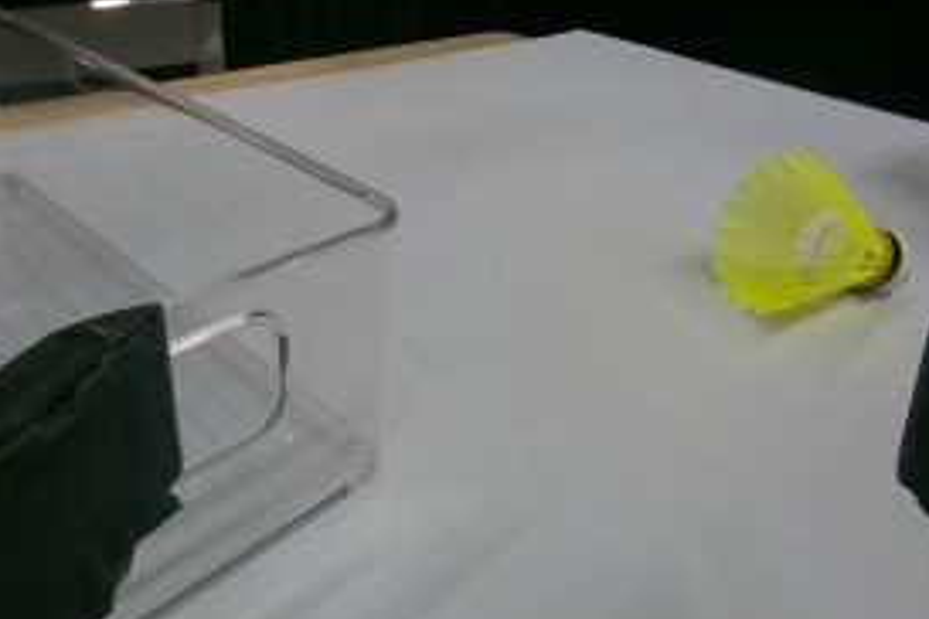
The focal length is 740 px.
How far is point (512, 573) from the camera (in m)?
0.181
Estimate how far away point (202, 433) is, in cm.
20.5
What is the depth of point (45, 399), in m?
0.066
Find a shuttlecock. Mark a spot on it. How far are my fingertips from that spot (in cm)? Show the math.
Where the fingertips would meet: pixel (532, 359), depth ≈ 11.4 cm
Shuttlecock: pixel (794, 239), depth ≈ 29.3 cm
Ahead = object depth − fingertip depth = 29.3 − 11.4 = 17.9 cm
Right of the fingertips ≈ 11.9 cm
Down from the fingertips ≈ -3.6 cm
Total distance = √(ahead² + right² + down²) = √(17.9² + 11.9² + (-3.6)²) = 21.8 cm
